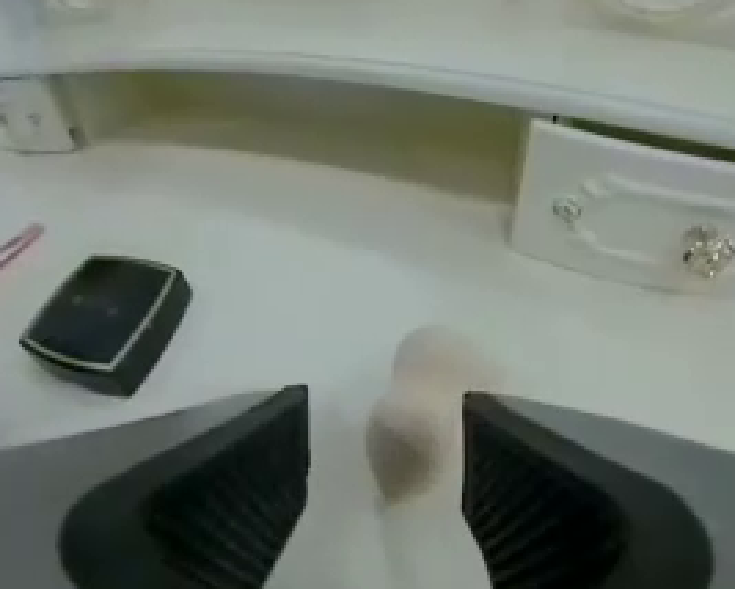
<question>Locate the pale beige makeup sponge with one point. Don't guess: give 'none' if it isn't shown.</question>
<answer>(422,386)</answer>
